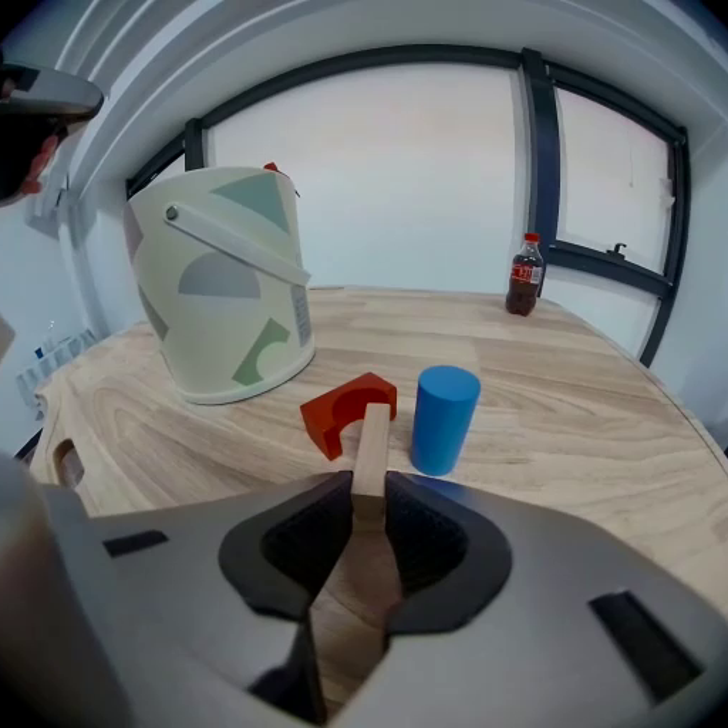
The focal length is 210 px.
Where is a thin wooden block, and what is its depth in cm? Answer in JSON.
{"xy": [368, 489], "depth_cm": 10.0}
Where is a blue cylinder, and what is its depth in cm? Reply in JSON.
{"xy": [447, 390], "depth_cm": 9.4}
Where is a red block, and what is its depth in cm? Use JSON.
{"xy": [333, 410], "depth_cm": 13.4}
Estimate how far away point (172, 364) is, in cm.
15.9
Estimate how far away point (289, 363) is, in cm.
20.9
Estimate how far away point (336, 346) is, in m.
0.279
